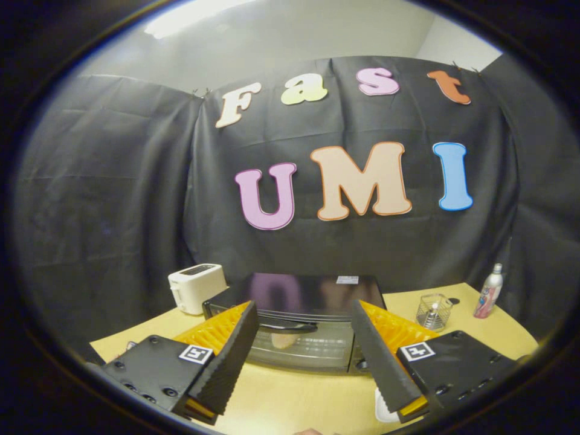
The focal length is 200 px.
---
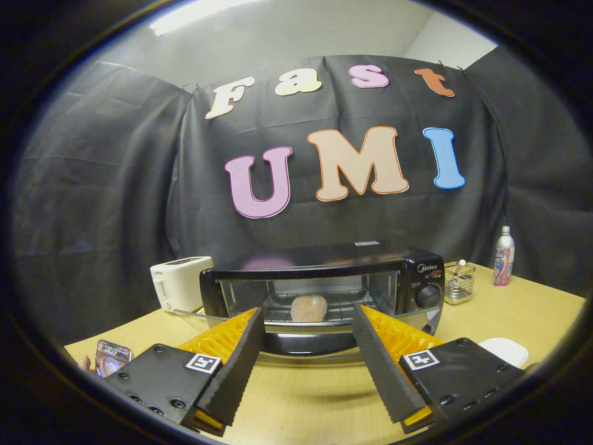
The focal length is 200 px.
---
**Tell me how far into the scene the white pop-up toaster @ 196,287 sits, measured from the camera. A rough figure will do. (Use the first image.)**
569 mm

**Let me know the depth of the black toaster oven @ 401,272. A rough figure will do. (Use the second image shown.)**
213 mm

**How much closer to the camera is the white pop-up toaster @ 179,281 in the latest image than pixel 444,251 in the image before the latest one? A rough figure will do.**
87 mm

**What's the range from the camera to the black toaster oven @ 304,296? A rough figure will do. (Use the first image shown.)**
343 mm

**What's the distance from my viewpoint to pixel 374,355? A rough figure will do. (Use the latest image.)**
80 mm

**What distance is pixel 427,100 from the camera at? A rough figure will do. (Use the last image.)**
602 mm

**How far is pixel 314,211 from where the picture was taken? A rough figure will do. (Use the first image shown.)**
727 mm

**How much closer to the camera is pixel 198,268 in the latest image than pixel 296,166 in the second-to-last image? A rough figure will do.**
186 mm

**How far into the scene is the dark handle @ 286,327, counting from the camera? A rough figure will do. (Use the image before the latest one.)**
247 mm

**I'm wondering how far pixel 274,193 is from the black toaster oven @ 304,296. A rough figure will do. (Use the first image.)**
538 mm

